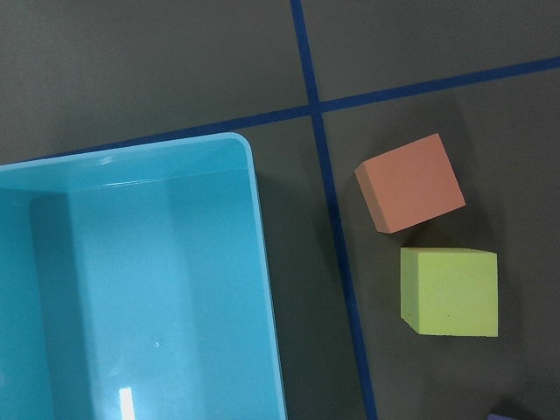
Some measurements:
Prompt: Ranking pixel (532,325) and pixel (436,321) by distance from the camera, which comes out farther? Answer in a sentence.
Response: In this photo, of pixel (532,325) and pixel (436,321), the more distant one is pixel (532,325).

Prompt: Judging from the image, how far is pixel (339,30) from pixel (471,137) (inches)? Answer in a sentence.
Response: Taking depth into account, pixel (339,30) and pixel (471,137) are 6.4 inches apart.

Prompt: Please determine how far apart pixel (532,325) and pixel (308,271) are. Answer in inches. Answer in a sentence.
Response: The distance of pixel (532,325) from pixel (308,271) is about 8.4 inches.

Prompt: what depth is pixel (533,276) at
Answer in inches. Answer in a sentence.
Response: The photo places pixel (533,276) at a depth of 14.9 inches.

